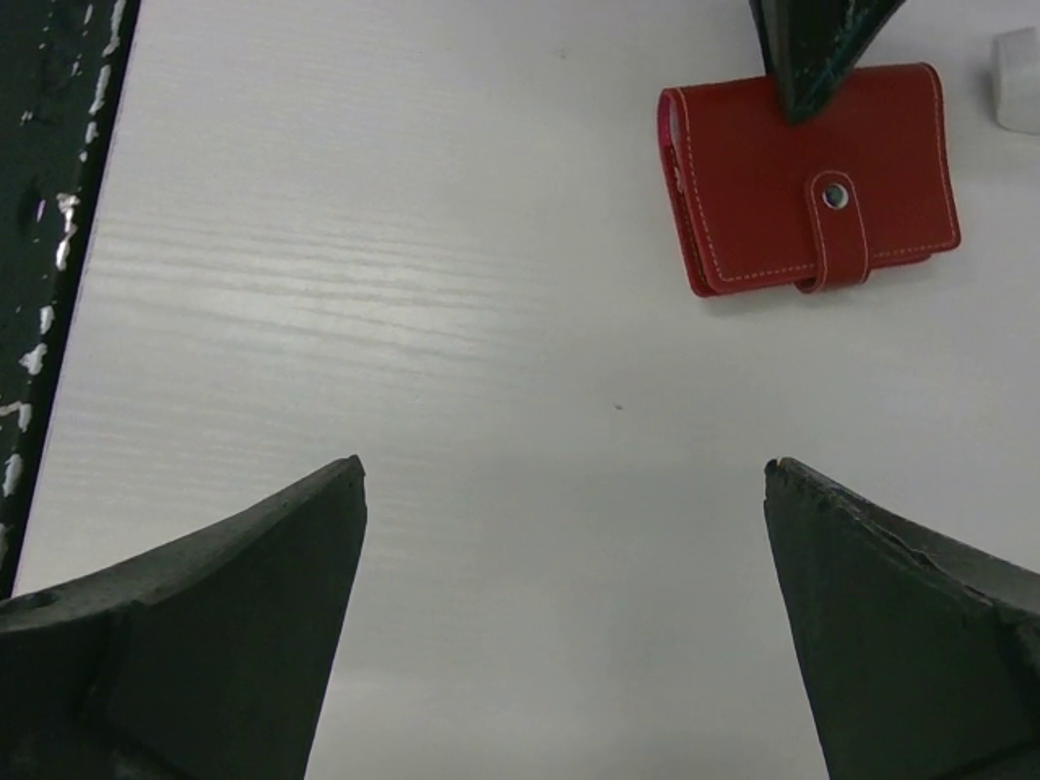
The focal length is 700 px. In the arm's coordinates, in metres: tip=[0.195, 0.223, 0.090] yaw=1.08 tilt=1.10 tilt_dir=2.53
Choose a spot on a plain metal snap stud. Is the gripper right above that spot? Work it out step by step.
Plain metal snap stud: pixel (834, 194)
Going straight down, the gripper lands at: (508, 493)
Offset right in the picture ~ 0.110 m
Offset up in the picture ~ 0.105 m
Picture right, in the arm's axes = (cos(yaw), sin(yaw)) = (cos(1.08), sin(1.08)) = (0.471, 0.882)
Picture up, in the arm's axes = (-sin(yaw), cos(yaw)) = (-0.882, 0.471)
Move = offset right * picture right + offset up * picture up = 0.110 * (0.471, 0.882) + 0.105 * (-0.882, 0.471) = (-0.041, 0.146) m
Target = tip + move = (0.195, 0.223) + (-0.041, 0.146) = (0.154, 0.369) m
Length of the move = sqrt((-0.041)**2 + 0.146**2) = 0.152 m
Lined up (within 0.02 m)? 0.152 >= 0.02, so no
